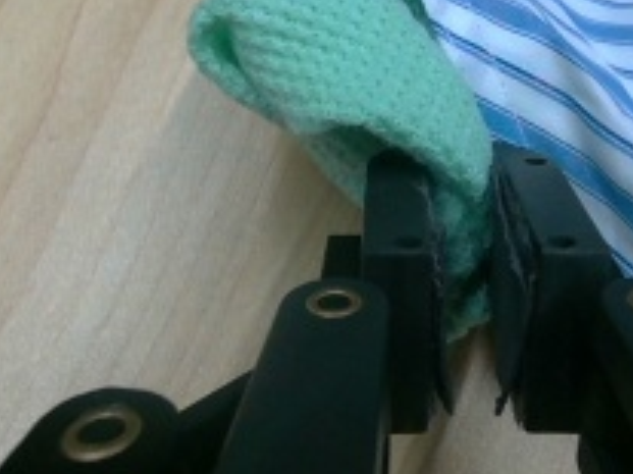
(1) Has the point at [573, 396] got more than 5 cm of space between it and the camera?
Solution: yes
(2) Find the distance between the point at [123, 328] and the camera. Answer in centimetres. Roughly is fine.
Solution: The depth is 12 cm.
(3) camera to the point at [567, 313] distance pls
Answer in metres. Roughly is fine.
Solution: About 0.08 m from the camera.
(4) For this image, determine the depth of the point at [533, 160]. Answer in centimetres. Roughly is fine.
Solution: Maybe 10 cm.
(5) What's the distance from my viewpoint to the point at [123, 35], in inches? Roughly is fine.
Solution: Roughly 6 in from the viewpoint.
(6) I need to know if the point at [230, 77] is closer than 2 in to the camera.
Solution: no
